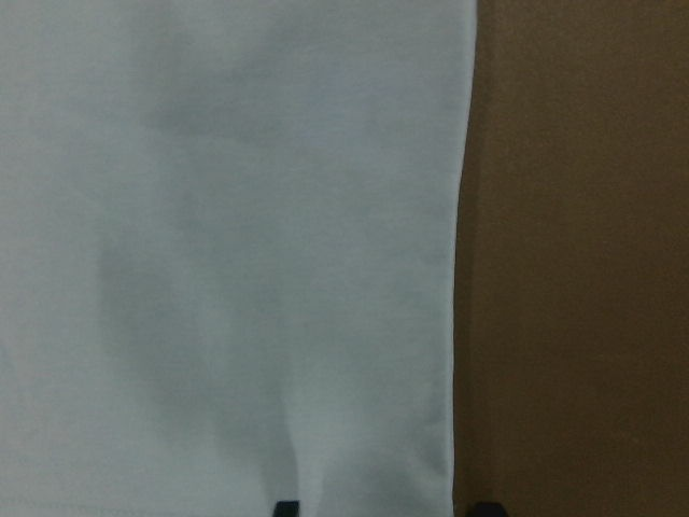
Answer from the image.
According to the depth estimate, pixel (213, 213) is 6.3 in from the camera.
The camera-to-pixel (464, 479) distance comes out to 6.0 in.
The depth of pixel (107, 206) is 6.5 in.
